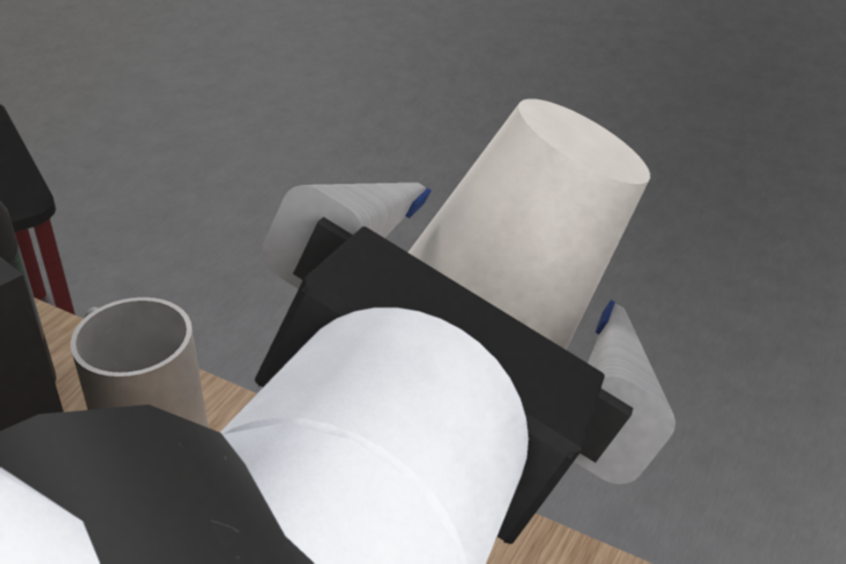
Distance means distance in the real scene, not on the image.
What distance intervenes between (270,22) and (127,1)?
1.696ft

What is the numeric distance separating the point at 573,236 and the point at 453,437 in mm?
178

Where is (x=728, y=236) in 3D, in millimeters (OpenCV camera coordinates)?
(722, -107, 2334)

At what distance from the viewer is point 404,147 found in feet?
8.591

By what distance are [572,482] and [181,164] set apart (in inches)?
53.21

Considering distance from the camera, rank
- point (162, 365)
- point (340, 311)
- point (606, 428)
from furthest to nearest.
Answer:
point (162, 365) → point (606, 428) → point (340, 311)

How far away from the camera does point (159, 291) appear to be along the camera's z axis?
6.999 feet

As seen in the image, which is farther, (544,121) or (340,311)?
(544,121)

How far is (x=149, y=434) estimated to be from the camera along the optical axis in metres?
0.185

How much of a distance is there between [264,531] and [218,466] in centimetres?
1.9

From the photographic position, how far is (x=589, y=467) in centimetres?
35.0

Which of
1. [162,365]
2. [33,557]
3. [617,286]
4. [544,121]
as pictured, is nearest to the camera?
[33,557]

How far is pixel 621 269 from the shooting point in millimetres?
2228

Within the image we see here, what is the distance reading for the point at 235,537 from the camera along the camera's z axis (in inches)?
6.65

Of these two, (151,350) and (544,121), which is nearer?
(544,121)

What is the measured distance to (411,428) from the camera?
8.98 inches

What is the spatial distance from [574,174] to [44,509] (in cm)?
27.0

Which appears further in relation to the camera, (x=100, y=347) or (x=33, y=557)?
(x=100, y=347)

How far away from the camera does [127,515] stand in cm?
16.4

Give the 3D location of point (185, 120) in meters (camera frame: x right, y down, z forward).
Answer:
(-0.651, -0.443, 2.707)

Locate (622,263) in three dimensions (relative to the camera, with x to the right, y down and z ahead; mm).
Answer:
(454, -43, 2246)

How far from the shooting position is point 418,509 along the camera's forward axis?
211mm

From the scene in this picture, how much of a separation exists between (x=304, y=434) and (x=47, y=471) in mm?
61
